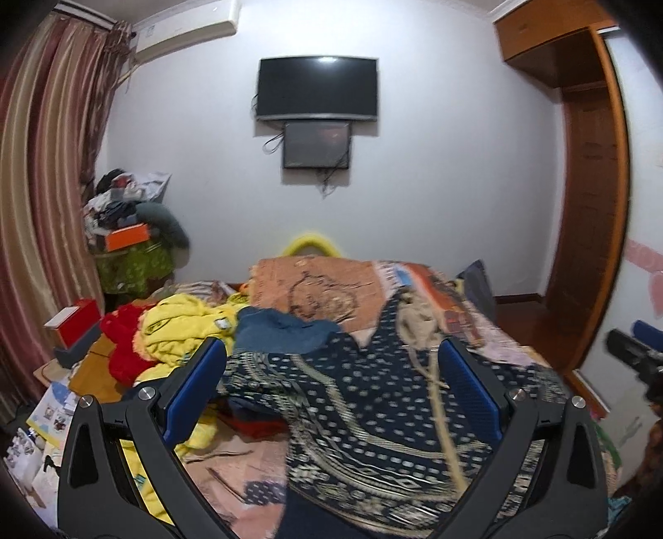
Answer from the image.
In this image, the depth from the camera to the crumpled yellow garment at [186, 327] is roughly 0.51 metres.
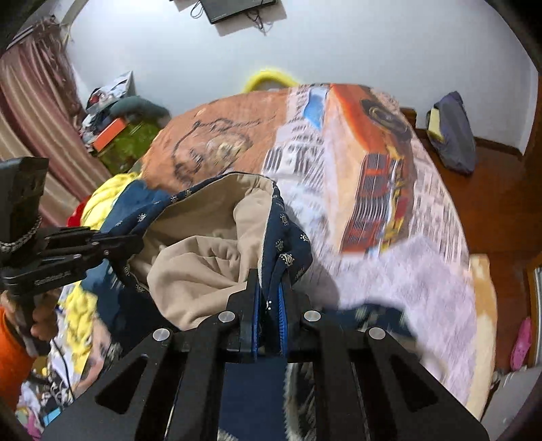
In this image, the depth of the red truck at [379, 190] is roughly 0.33 metres.
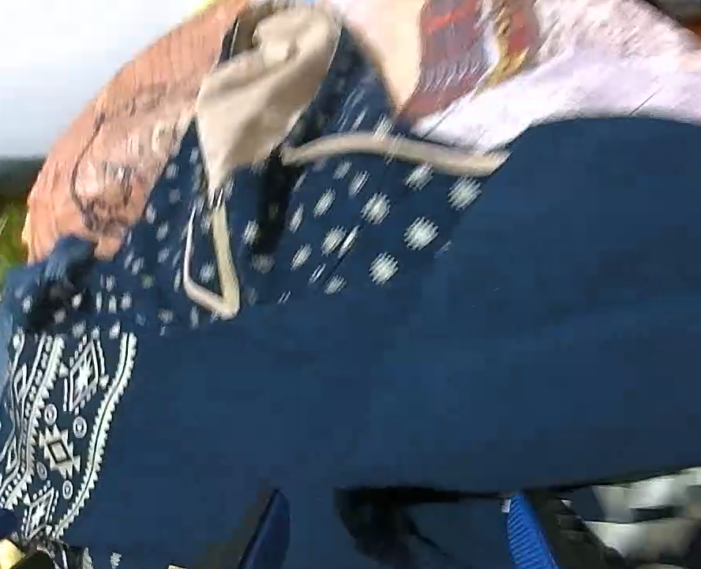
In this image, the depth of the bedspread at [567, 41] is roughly 0.29 metres.
